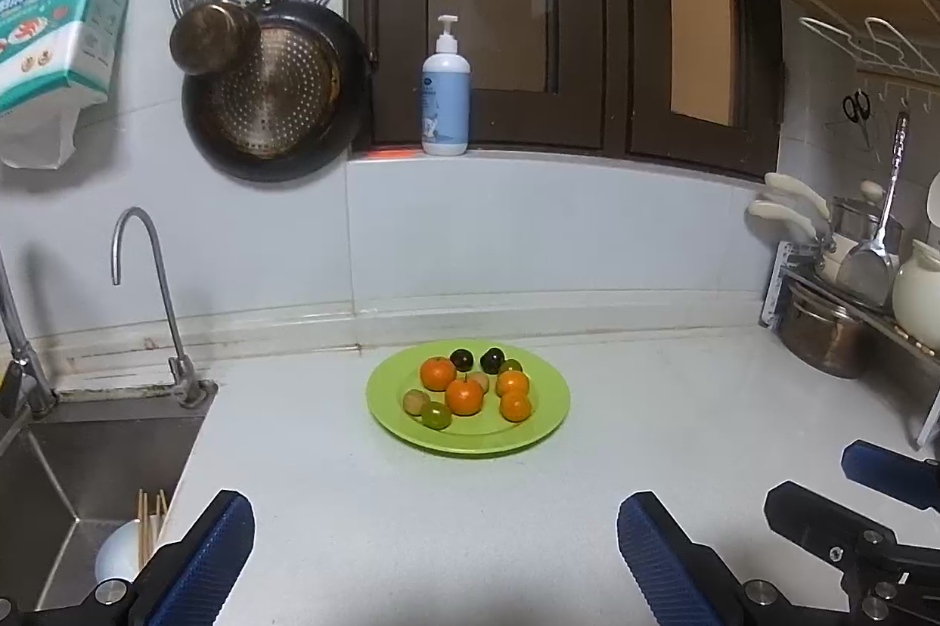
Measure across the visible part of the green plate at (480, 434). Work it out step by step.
True span ≈ 21.9 cm
Edges: (366, 397), (569, 397)
Span in pixels = 569 - 366 = 203 px
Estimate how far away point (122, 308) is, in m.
0.556
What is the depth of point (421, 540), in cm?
34.7
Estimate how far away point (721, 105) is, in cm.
58.7
